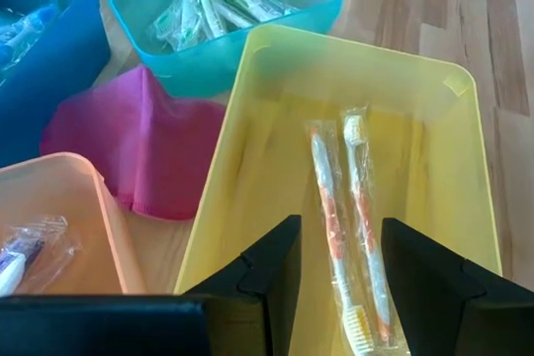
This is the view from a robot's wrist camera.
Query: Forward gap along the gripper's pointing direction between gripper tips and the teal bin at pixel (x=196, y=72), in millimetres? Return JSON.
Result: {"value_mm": 168}
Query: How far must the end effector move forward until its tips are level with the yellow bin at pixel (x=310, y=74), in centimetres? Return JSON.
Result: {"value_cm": 20.8}
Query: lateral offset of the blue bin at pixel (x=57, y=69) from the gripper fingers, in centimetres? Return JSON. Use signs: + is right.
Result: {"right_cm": -20.3}
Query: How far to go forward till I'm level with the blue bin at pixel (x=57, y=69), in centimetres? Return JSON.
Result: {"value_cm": 15.5}
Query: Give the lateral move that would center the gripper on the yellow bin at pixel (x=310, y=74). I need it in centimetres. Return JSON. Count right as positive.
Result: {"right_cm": -1.4}
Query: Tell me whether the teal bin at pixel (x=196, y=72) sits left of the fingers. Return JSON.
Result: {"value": true}
